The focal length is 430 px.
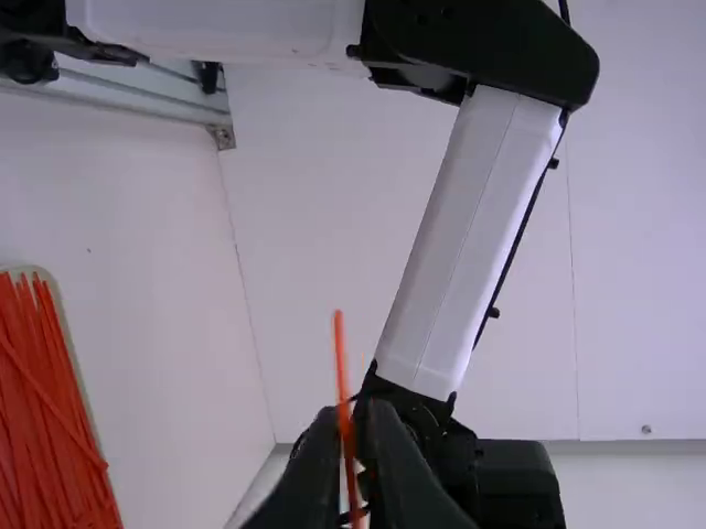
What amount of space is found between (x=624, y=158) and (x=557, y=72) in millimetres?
592

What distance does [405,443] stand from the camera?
73 mm

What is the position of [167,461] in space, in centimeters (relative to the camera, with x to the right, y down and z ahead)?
(-26.0, 26.6, 59.5)

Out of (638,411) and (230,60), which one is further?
(638,411)

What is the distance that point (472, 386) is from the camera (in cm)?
81.7

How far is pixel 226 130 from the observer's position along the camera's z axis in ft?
2.56

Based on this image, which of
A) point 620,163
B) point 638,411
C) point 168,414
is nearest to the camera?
point 168,414

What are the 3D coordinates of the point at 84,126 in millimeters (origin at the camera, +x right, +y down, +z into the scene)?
(-317, -169, 503)

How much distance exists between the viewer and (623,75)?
66.3cm

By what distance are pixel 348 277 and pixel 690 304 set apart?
0.59 meters

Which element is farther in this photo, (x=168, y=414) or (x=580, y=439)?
(x=580, y=439)

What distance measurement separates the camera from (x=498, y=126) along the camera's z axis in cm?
22.6

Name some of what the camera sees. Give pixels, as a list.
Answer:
- thin strap (339,363)

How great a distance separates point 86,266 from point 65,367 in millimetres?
115

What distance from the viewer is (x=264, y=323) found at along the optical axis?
87.0 cm

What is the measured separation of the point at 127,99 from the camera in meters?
0.53

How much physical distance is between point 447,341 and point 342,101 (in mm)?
599

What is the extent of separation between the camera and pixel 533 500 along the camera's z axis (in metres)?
0.27
